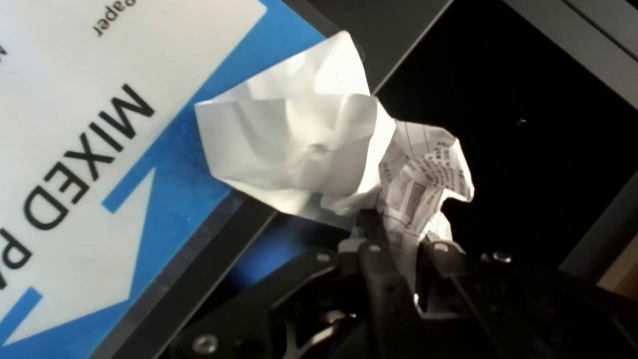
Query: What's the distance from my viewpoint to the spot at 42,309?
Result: Around 15.8 cm
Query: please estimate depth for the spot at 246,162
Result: Around 15.1 cm
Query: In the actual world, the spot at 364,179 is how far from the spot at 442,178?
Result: Around 3.2 cm
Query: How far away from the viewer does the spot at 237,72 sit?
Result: Around 16.2 cm
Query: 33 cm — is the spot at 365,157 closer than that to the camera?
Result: Yep
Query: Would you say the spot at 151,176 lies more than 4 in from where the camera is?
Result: Yep
